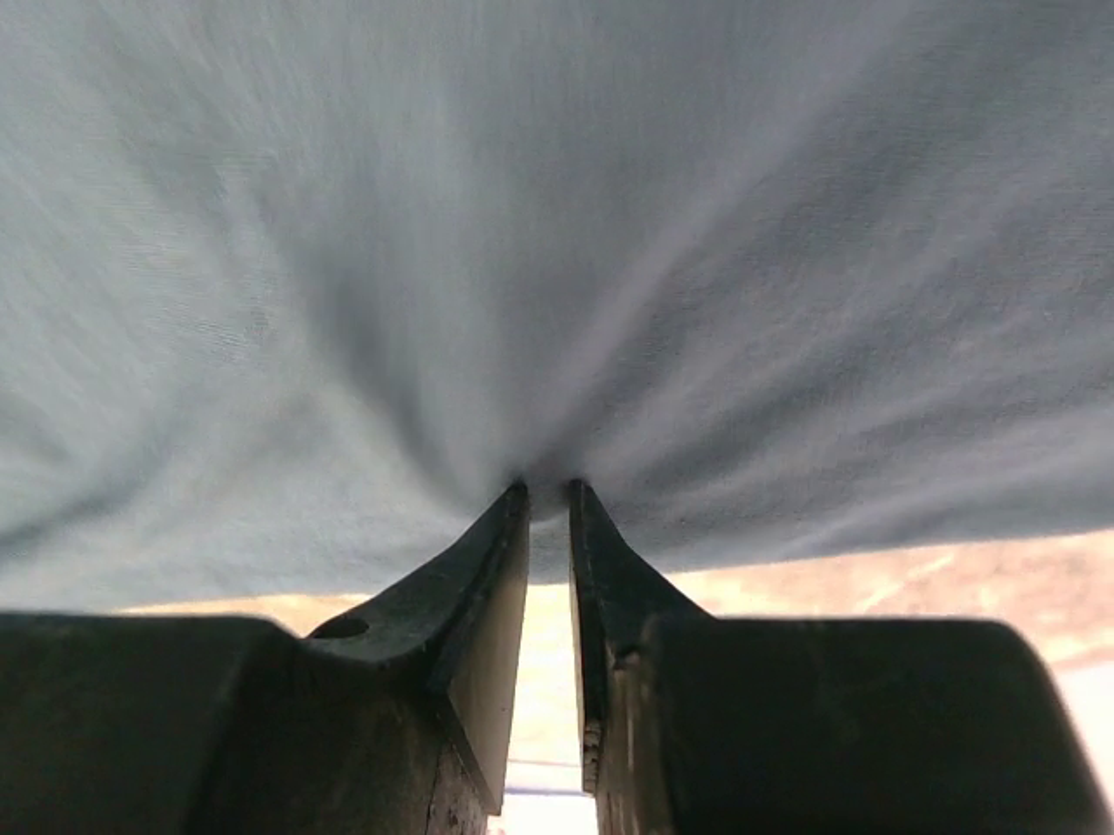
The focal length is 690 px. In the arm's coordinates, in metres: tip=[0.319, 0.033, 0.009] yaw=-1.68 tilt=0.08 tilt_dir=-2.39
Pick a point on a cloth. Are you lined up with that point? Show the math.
Cloth: pixel (752, 265)
Going straight down, the gripper lands at: (546, 497)
Error right in the image ≈ 0.032 m
Error up in the image ≈ 0.062 m
Image right, in the arm's axes = (cos(yaw), sin(yaw)) = (cos(-1.68), sin(-1.68)) = (-0.109, -0.994)
Image up, in the arm's axes = (-sin(yaw), cos(yaw)) = (0.994, -0.109)
Move = error right · image right + error up · image up = 0.032 · (-0.109, -0.994) + 0.062 · (0.994, -0.109) = (0.058, -0.039) m
Target = tip + move = (0.319, 0.033) + (0.058, -0.039) = (0.377, -0.006) m
Distance to move = √(0.058² + (-0.039)²) = 0.070 m
Lined up (within 0.02 m)? 0.070 ≥ 0.02, so no
